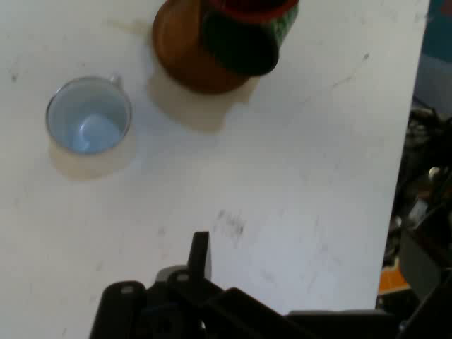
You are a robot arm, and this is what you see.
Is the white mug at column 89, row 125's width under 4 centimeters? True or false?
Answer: false
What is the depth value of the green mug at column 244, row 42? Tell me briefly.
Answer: 48.5 centimeters from the camera.
